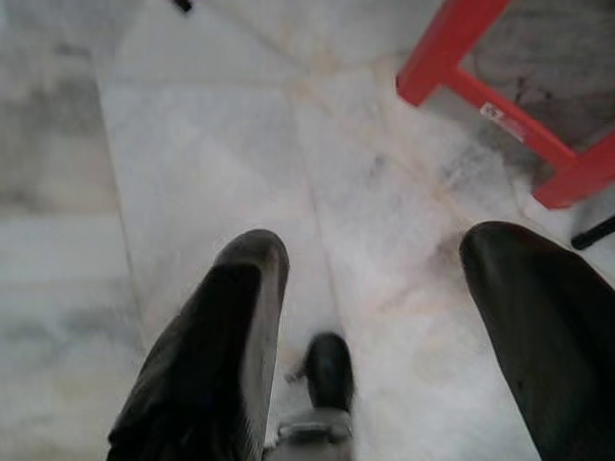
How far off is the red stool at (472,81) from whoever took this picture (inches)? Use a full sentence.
The red stool at (472,81) is at a depth of 21 inches.
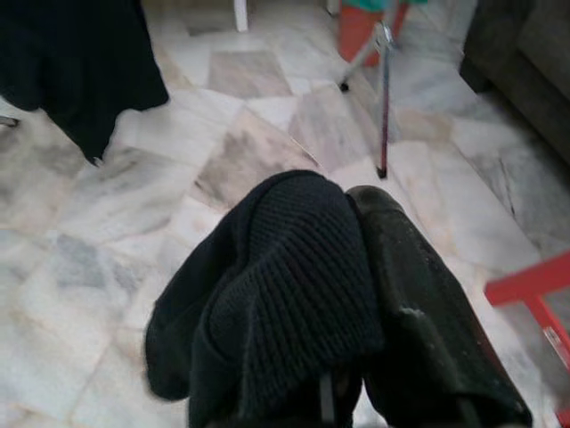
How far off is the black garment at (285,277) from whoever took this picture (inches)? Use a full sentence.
The black garment at (285,277) is at a depth of 2 inches.
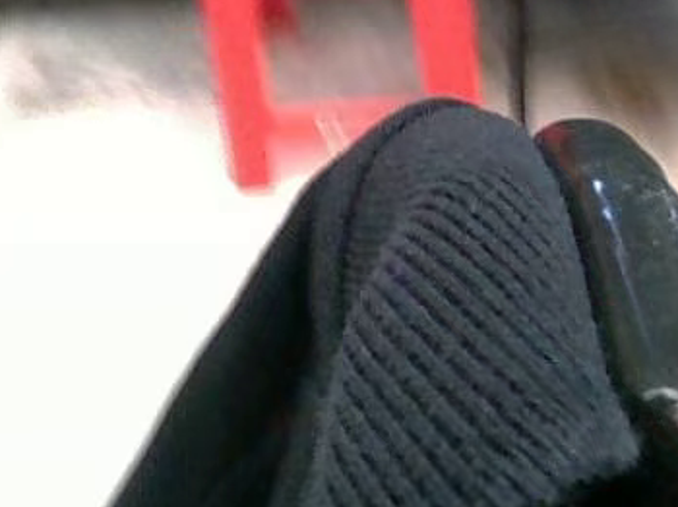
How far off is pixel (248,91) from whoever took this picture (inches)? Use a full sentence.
Pixel (248,91) is at a depth of 36 inches.
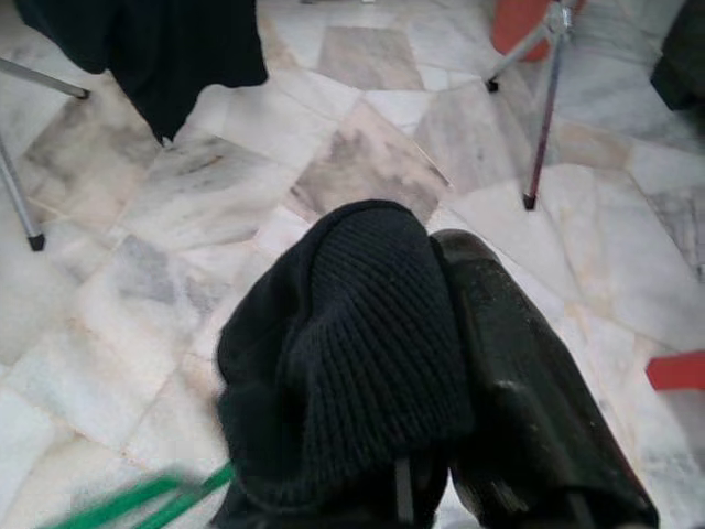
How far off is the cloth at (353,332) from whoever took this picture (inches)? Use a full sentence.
The cloth at (353,332) is at a depth of 2 inches.
